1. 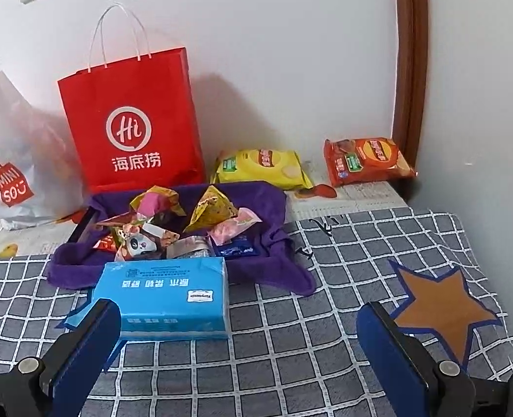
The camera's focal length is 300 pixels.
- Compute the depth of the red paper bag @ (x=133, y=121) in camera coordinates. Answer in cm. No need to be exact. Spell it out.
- Forty-seven centimetres
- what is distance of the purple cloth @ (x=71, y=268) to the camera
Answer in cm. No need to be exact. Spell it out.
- Thirty-six centimetres
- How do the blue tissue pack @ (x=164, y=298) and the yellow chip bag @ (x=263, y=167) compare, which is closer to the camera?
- The blue tissue pack
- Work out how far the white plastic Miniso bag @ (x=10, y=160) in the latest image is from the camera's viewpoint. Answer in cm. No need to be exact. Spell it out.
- Forty-two centimetres
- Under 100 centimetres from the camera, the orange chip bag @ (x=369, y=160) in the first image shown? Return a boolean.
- True
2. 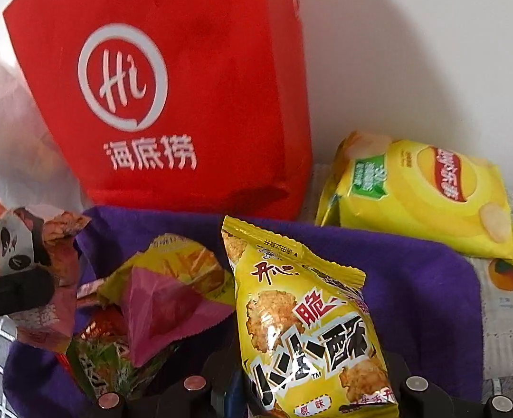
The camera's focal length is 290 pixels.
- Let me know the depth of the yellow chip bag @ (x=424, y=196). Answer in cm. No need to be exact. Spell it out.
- Twenty centimetres
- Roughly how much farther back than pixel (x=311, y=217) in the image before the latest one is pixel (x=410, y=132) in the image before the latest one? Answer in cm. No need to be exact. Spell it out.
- Fourteen centimetres
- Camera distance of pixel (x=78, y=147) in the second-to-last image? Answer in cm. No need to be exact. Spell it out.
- Forty-eight centimetres
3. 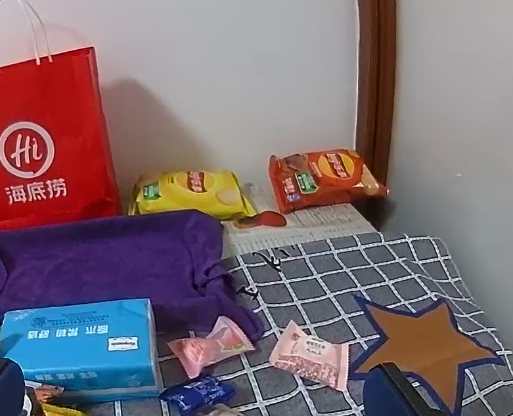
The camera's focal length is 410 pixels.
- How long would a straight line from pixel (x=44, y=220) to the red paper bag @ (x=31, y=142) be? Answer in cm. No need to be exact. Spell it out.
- Twelve centimetres
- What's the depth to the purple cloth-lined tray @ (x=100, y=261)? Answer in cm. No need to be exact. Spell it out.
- Fifty-one centimetres
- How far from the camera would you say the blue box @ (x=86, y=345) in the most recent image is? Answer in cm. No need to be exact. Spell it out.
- Thirty-one centimetres
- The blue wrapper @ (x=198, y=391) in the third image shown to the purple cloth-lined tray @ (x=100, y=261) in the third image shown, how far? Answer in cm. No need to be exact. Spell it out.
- Twenty-seven centimetres
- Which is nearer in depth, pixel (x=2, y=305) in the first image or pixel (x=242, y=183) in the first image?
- Pixel (x=2, y=305) in the first image
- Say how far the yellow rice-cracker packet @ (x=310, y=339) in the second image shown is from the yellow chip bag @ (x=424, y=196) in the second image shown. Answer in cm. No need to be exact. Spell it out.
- Eighteen centimetres
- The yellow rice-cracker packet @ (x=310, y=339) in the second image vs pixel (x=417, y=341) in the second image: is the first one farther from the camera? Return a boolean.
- False
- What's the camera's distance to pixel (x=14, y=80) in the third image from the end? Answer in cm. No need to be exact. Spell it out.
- Forty-eight centimetres
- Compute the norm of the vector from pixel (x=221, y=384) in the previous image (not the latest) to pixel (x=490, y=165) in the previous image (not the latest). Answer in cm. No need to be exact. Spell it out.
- Thirty centimetres
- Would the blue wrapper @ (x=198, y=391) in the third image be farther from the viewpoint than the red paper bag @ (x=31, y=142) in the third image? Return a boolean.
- False
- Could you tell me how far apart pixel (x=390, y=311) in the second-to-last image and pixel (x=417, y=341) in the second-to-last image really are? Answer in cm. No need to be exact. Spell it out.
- Three centimetres
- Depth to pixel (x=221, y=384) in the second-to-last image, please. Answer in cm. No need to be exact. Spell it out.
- Seven centimetres
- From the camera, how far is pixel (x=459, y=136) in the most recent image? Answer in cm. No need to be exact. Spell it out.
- Fifty-five centimetres
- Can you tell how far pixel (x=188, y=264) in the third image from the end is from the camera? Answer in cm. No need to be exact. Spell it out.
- Thirty-three centimetres
